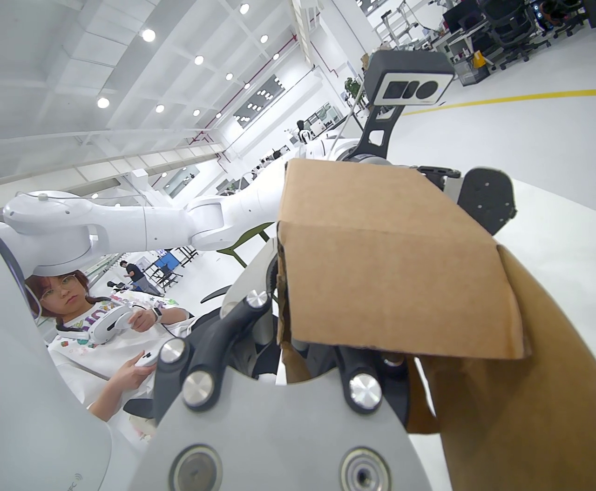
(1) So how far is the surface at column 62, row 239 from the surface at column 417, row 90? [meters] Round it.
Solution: 0.52 m.
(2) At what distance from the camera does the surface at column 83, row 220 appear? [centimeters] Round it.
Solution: 34 cm.
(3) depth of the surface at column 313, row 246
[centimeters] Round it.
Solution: 7 cm.
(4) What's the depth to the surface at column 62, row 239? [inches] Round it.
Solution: 13 in.
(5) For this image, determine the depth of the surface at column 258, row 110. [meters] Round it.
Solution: 5.92 m.
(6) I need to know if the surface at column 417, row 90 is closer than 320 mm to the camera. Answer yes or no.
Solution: Yes.
